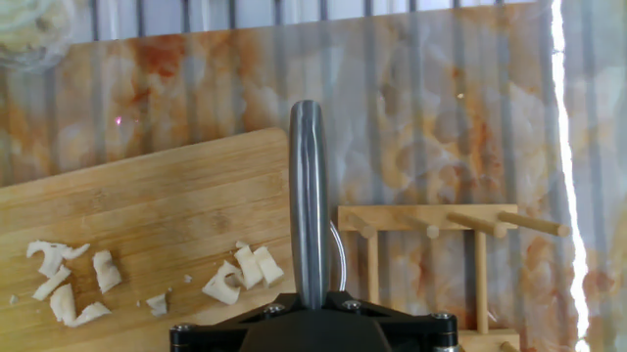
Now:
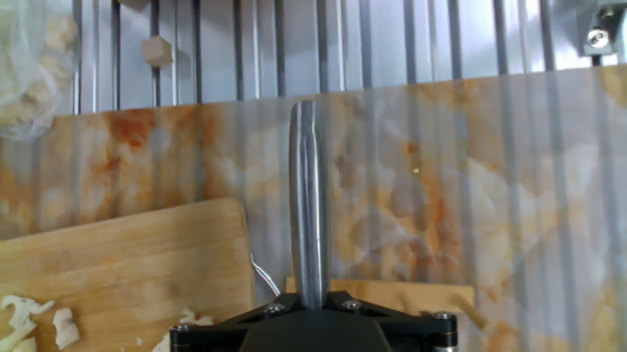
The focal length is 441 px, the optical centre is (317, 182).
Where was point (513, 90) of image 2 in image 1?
[551, 14]
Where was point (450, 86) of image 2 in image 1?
[492, 10]
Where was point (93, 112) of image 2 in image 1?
[115, 39]
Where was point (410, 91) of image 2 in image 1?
[455, 14]
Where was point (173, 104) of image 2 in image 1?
[205, 27]
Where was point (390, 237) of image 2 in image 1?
[435, 162]
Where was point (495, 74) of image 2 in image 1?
[534, 1]
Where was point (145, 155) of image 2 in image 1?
[177, 86]
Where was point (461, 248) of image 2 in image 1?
[503, 170]
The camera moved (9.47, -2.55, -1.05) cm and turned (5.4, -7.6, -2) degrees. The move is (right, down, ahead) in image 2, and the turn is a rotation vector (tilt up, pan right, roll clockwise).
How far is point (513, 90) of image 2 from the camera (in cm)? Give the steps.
Same point in image 1: (551, 14)
Lens distortion: small
With the camera's turn undone = (551, 14) rotated by (-5.4, 7.6, 2) degrees = (629, 58)
Shift in x = 629 − 513 = 116 px
Pixels from centre = 629 − 317 = 312 px
Depth = (focal length × move right − pixels from centre × move ahead) / shift = (441 × 9.47 − 312 × (-1.05)) / 116 = (4176.27 − (-327.6)) / 116 = 4503.87 / 116 = 38.8 cm
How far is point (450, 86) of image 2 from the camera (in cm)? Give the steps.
Same point in image 1: (492, 10)
Lens distortion: small
With the camera's turn undone = (492, 10) rotated by (-5.4, 7.6, 2) degrees = (562, 54)
Shift in x = 562 − 450 = 112 px
Pixels from centre = 562 − 317 = 245 px
Depth = (focal length × move right − pixels from centre × move ahead) / shift = (441 × 9.47 − 245 × (-1.05)) / 112 = (4176.27 − (-257.25)) / 112 = 4433.52 / 112 = 39.6 cm
